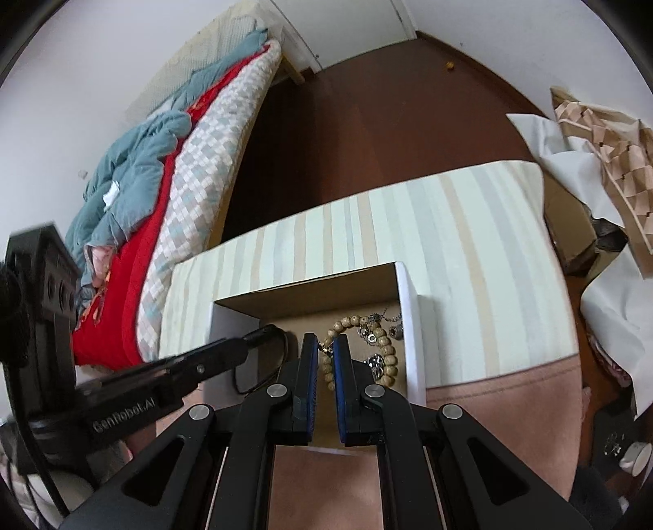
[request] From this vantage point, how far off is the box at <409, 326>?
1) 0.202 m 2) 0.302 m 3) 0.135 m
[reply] 3
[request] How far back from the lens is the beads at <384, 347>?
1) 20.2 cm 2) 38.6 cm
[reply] 1
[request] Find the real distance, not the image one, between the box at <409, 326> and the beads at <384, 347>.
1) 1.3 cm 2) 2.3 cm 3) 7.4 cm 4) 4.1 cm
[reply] 3
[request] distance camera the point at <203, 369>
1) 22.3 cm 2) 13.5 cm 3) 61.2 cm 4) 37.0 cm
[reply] 2
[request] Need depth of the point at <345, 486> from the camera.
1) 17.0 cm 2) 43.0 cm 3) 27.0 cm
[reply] 1
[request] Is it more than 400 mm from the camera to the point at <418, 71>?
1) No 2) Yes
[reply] 2
